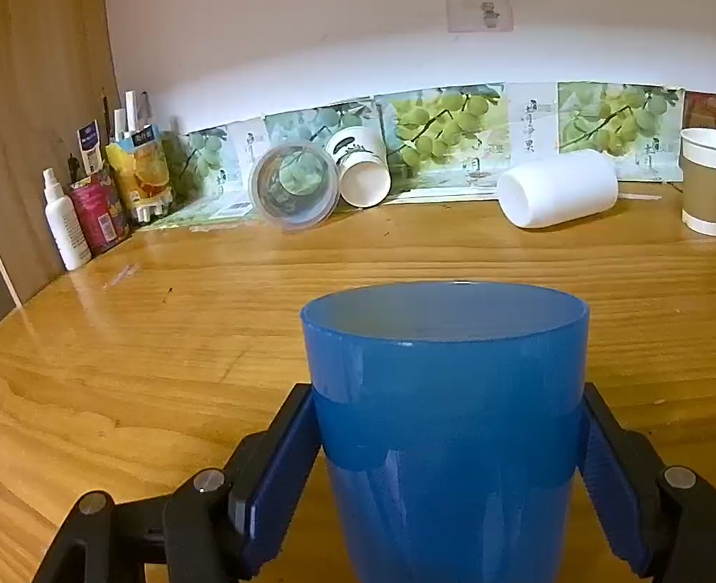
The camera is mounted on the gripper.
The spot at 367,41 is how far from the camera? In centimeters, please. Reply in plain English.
The z-distance from the camera to the spot at 367,41 is 45.1cm.
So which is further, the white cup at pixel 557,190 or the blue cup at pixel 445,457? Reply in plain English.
Between the white cup at pixel 557,190 and the blue cup at pixel 445,457, the greater distance from the camera belongs to the white cup.
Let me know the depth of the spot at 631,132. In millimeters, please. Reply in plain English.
The spot at 631,132 appears at a camera distance of 408mm.
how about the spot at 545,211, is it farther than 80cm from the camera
No.
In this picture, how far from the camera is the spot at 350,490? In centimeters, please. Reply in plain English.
The spot at 350,490 has a depth from the camera of 9.3cm.
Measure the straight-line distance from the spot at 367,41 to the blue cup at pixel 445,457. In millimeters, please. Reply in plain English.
The actual distance between the spot at 367,41 and the blue cup at pixel 445,457 is close to 490mm.
